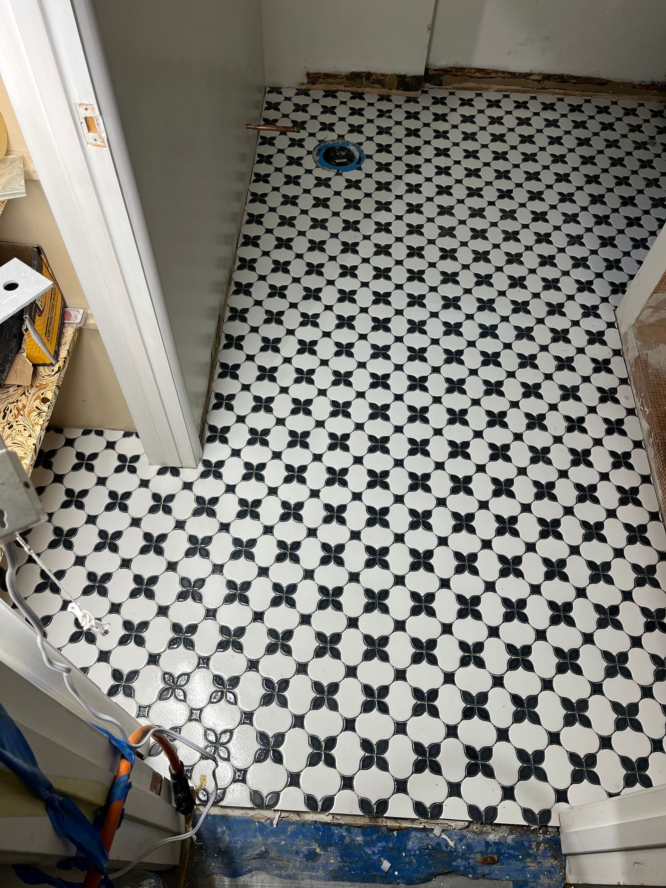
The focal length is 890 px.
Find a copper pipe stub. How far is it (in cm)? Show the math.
Location: (273, 128)
Opposite edges: (245, 125), (300, 130)
Size in the image = √((300 − 245)² + (130 − 125)²) = 55 px
True size ≈ 16.8 cm
Distance = focal length × true size ÷ size in the image = 890 × 16.8 ÷ 55 = 271.9 cm
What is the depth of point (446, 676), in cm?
193.2
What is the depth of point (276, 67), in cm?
293.1
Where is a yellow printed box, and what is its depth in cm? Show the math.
Location: (44, 321)
Opposite edges: (41, 248), (41, 363)
Size in the image = 363 − 248 = 115 px
True size ≈ 23.7 cm
Distance = focal length × true size ÷ size in the image = 890 × 23.7 ÷ 115 = 183.4 cm
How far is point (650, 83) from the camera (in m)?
2.999
